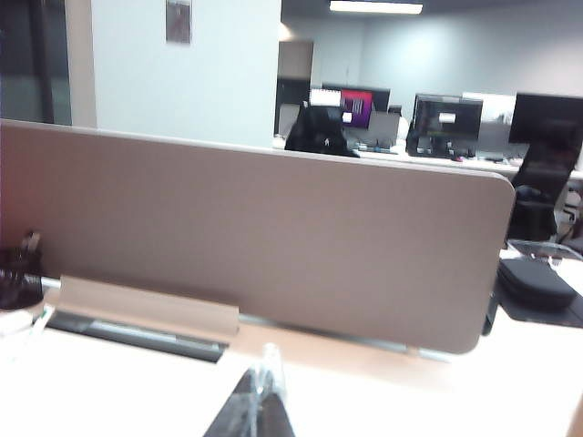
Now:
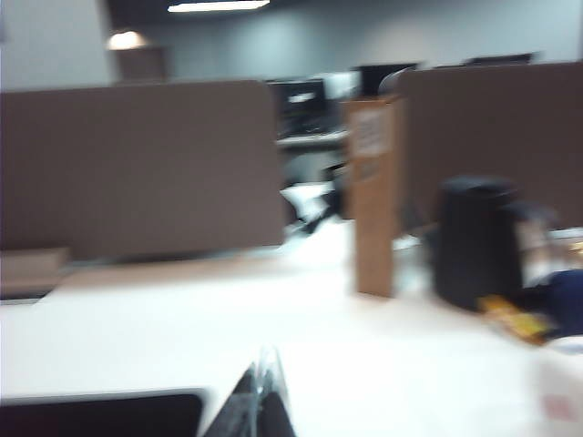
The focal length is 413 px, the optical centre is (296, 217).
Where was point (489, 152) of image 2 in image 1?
out of view
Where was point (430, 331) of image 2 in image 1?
out of view
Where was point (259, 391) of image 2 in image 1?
on the gripper
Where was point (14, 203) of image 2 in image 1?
[203, 249]
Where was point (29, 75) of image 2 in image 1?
[201, 73]
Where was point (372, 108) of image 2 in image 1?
out of view
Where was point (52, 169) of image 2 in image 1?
[247, 227]
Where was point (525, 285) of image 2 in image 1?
out of view
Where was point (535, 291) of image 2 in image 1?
out of view
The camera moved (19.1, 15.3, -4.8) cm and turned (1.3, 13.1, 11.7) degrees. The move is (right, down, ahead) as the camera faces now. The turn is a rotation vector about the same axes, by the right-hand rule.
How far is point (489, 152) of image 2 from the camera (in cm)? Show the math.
Match in image 1: out of view, so can't triangulate
Estimated depth ≈ 75.5 cm
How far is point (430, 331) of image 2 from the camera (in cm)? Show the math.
Match in image 1: out of view, so can't triangulate
Estimated depth ≈ 54.0 cm
